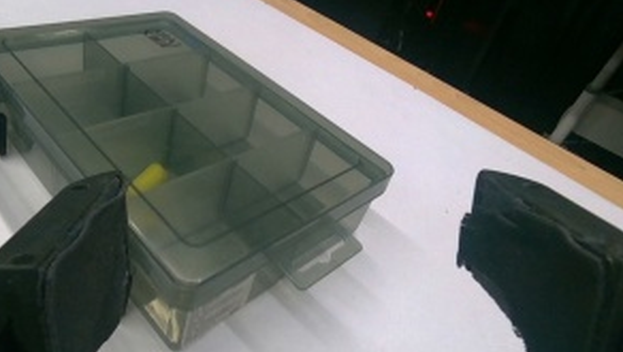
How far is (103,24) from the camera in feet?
0.910

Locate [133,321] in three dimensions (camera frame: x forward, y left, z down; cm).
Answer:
(18.2, 7.3, 5.9)

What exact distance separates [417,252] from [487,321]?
4.8 centimetres

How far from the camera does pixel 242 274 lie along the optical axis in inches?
6.75

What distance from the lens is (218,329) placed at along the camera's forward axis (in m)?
0.193

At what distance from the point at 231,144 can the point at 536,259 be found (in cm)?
22.9

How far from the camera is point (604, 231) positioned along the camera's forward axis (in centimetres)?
7.6

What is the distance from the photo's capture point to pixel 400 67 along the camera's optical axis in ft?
1.737

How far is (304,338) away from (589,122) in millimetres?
1618

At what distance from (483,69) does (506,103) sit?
0.472m

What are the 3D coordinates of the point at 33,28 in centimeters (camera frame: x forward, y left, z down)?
(24.9, 16.1, -8.6)

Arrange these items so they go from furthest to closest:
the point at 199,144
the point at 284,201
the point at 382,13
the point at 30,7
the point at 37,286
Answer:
the point at 382,13 > the point at 30,7 > the point at 199,144 > the point at 284,201 > the point at 37,286

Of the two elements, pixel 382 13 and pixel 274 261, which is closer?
pixel 274 261

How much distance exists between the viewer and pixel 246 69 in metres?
0.286

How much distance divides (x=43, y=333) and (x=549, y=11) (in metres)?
2.003

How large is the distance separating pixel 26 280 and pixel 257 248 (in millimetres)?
119

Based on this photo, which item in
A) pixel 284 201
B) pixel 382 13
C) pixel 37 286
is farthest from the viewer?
pixel 382 13

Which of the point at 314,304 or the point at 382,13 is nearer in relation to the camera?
the point at 314,304

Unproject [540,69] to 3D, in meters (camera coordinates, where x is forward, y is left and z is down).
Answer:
(1.842, -0.855, -0.403)

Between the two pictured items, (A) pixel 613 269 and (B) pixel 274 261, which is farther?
(B) pixel 274 261

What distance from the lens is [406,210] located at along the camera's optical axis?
0.295 m

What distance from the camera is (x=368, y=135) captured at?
1.154ft

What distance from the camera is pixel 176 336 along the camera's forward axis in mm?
172
